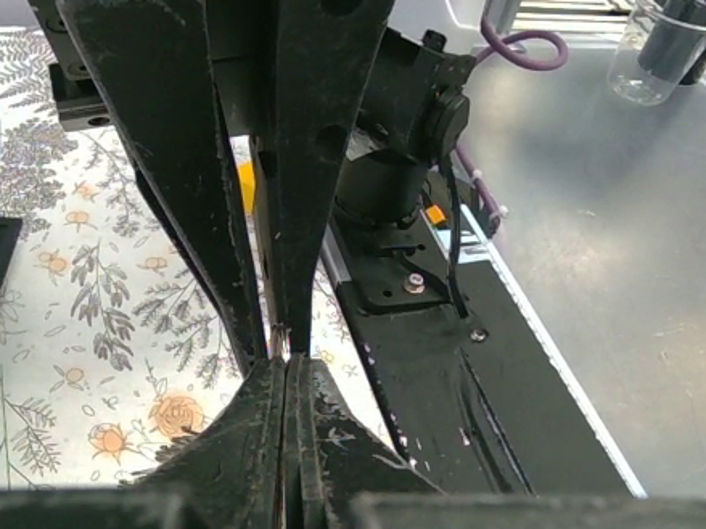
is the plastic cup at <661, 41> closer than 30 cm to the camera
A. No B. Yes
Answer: A
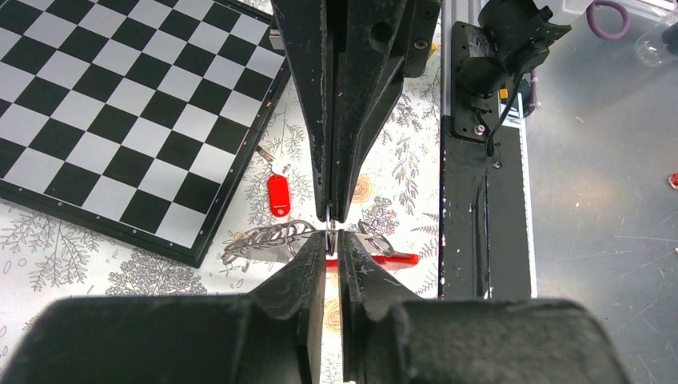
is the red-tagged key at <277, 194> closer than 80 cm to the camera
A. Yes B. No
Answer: A
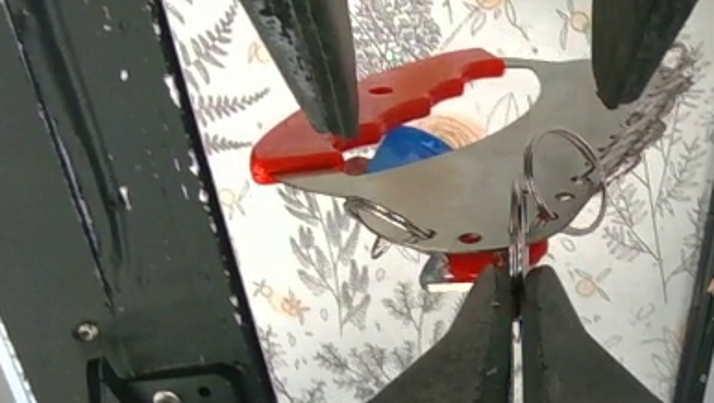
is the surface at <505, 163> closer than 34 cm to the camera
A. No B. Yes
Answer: B
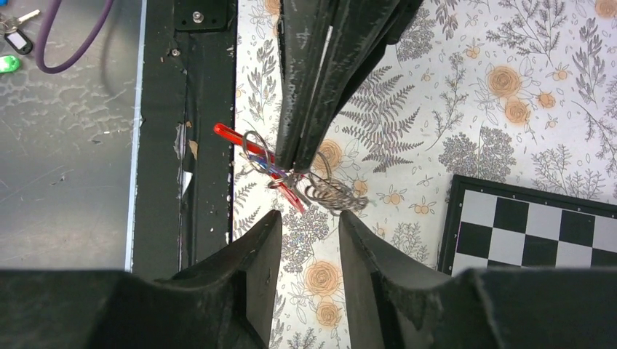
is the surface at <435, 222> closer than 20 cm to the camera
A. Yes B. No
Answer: B
